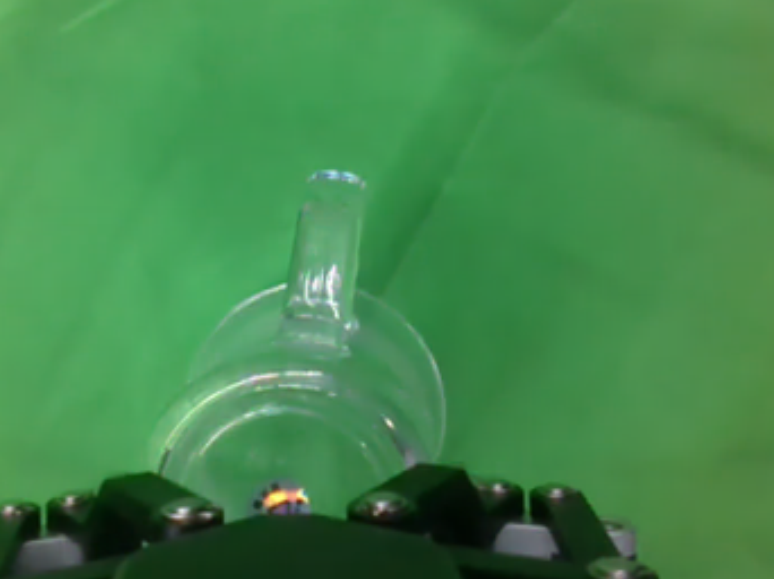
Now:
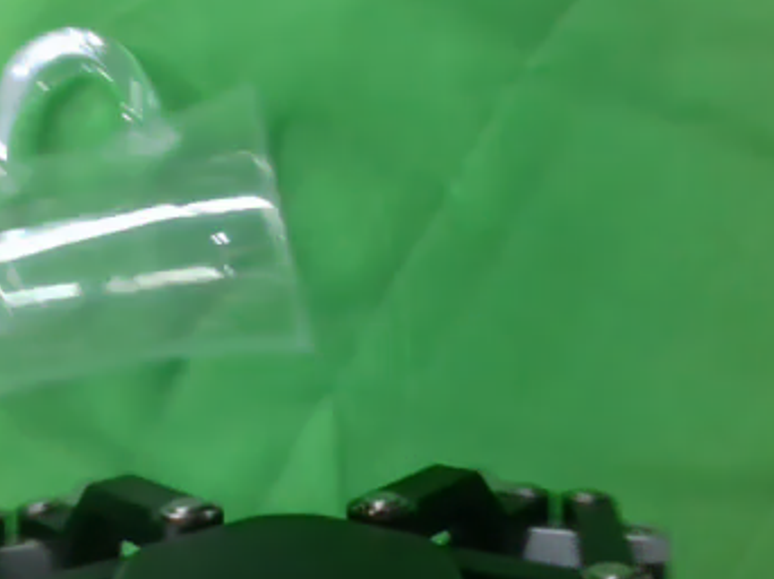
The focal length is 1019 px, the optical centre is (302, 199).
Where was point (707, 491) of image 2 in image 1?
[665, 474]
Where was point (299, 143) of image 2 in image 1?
[292, 147]
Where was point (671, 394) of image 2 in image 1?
[636, 385]
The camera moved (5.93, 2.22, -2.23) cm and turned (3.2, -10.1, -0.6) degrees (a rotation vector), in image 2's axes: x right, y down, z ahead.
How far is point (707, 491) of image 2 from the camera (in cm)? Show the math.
In image 1: (665, 474)
Lens distortion: small
Corrected for the turn = (665, 474) rotated by (-3.2, 10.1, 0.6) degrees = (889, 568)
Parallax in x = 889 - 707 = 182 px
Pixels from centre = 889 - 302 = 587 px
Depth = (focal length * move right - pixels from centre * move ahead) / parallax = (1019 * 5.93 - 587 * (-2.23)) / 182 = (6042.67 - (-1309.01)) / 182 = 7351.68 / 182 = 40.4 cm
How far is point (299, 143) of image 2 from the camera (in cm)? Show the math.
In image 1: (292, 147)
Lens distortion: small
Corrected for the turn = (292, 147) rotated by (-3.2, 10.1, 0.6) degrees = (473, 205)
Parallax in x = 473 - 299 = 174 px
Pixels from centre = 473 - 302 = 171 px
Depth = (focal length * move right - pixels from centre * move ahead) / parallax = (1019 * 5.93 - 171 * (-2.23)) / 174 = (6042.67 - (-381.33)) / 174 = 6424 / 174 = 36.9 cm
